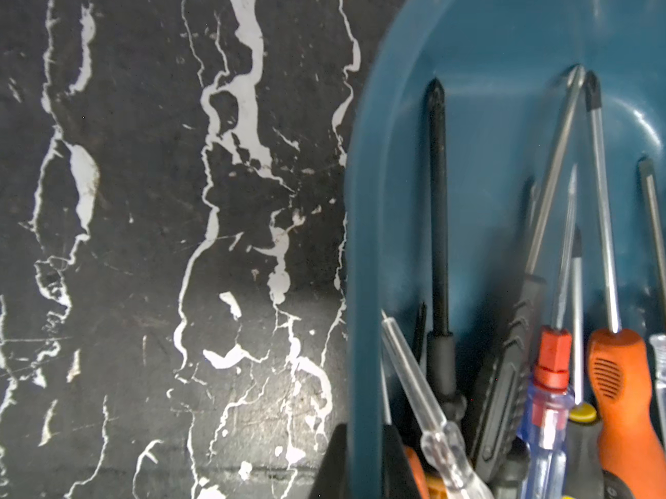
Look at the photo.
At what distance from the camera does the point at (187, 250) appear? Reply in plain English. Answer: In this image, the depth of the point at (187, 250) is roughly 13.6cm.
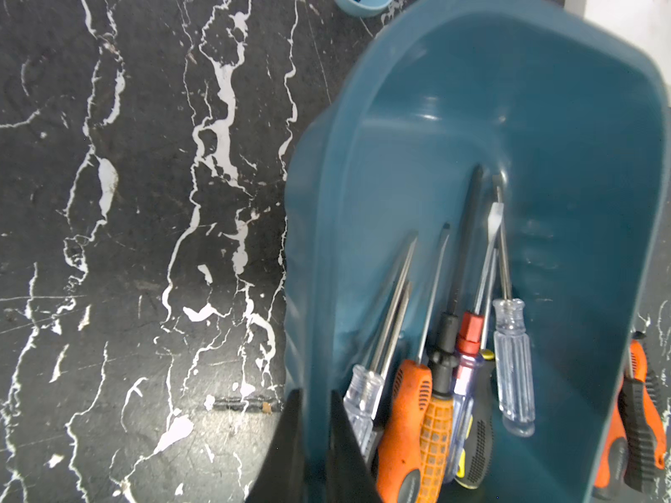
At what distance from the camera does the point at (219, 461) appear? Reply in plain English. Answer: In this image, the depth of the point at (219, 461) is roughly 15.8cm.
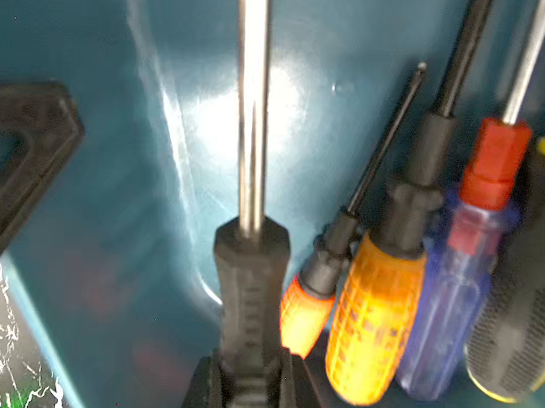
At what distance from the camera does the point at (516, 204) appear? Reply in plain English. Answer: In this image, the depth of the point at (516, 204) is roughly 10.8cm.
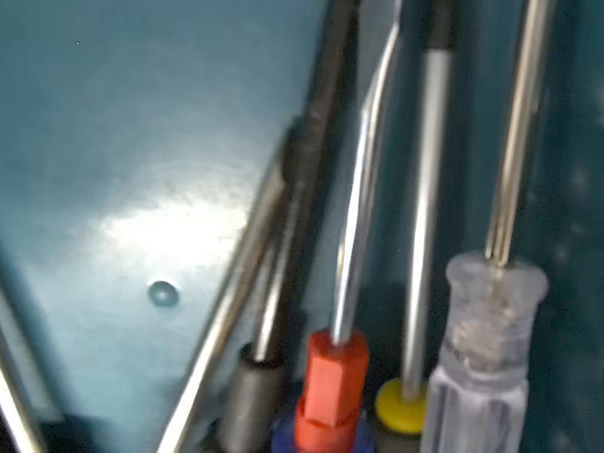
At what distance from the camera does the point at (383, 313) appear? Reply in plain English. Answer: In this image, the depth of the point at (383, 313) is roughly 8.7cm.
